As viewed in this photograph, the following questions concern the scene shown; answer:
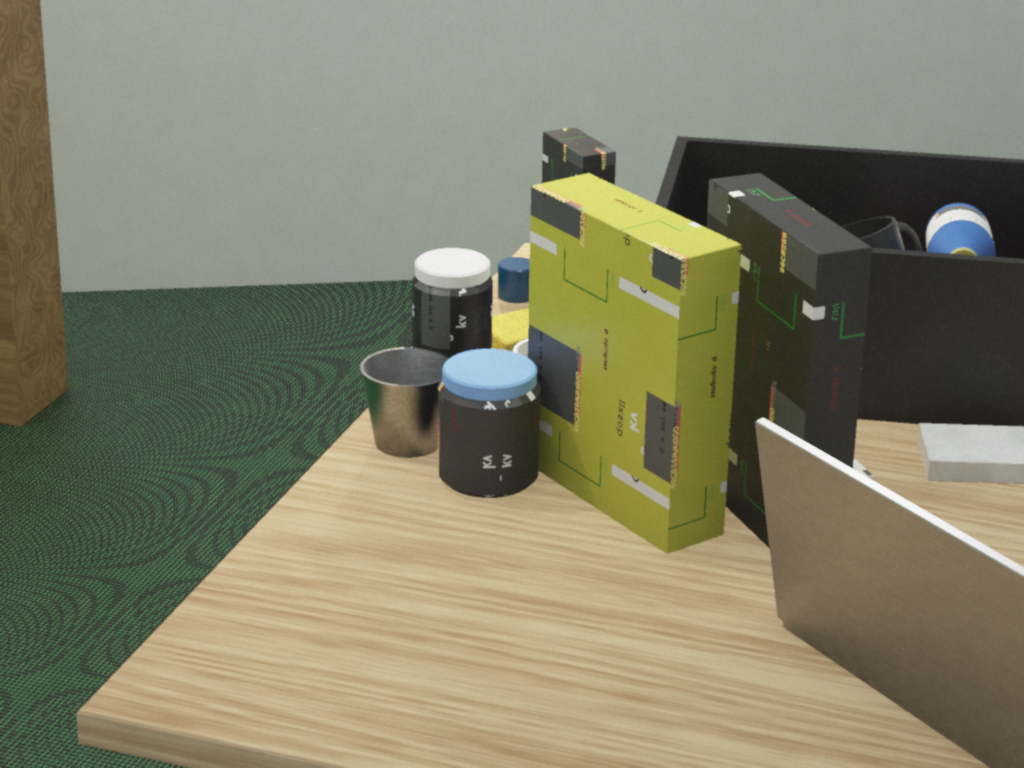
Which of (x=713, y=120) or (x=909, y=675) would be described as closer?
(x=909, y=675)

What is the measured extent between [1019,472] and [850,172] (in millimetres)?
453

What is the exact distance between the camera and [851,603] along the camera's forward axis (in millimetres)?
1677

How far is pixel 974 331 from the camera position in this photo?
6.826 feet

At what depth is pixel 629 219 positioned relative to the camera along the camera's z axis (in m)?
1.858

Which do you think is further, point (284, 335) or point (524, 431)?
point (284, 335)

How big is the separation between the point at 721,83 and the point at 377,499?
293.3 cm

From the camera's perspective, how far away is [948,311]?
2.077 m

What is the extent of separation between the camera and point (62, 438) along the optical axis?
4.116 meters

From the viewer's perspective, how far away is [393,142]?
471.2cm

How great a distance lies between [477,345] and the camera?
2.115 metres

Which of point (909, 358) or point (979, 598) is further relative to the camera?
point (909, 358)

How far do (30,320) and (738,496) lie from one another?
244.5cm

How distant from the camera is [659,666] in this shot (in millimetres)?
1728

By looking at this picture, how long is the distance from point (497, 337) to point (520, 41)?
2.508m

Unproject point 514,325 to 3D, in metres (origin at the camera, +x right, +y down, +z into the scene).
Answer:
(0.003, -0.059, 2.266)

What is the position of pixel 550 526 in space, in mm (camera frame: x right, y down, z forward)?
(33, 122, 1931)

